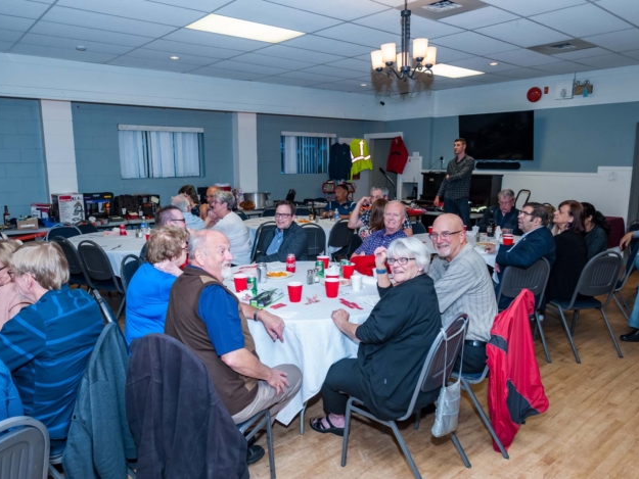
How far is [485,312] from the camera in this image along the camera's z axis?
2.68 m

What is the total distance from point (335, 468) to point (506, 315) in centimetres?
123

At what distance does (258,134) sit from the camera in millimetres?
9243

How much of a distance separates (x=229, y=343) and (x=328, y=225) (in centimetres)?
435

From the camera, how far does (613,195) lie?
778cm

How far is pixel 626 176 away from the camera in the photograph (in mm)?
7599

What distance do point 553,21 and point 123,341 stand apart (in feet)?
16.8

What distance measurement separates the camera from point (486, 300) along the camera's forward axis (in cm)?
267

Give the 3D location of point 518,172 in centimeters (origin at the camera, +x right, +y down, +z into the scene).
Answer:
(368, -125, 881)

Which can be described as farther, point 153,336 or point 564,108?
point 564,108

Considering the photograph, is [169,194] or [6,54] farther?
[169,194]

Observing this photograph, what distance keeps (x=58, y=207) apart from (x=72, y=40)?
2353mm

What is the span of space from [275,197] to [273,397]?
7.55 metres

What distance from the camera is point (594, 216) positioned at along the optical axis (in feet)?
16.0

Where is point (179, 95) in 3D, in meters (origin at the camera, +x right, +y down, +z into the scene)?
(-2.28, -2.34, 7.69)

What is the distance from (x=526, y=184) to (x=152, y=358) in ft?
27.4

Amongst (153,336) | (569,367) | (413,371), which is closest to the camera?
(153,336)

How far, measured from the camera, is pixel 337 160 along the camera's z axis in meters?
10.3

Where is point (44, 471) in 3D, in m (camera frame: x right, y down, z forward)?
(-0.87, 0.73, 1.49)

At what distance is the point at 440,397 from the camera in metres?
2.28

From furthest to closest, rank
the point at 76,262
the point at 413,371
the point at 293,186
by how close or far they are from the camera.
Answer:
the point at 293,186 → the point at 76,262 → the point at 413,371

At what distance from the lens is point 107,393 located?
1.86m

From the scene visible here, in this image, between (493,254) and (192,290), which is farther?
(493,254)
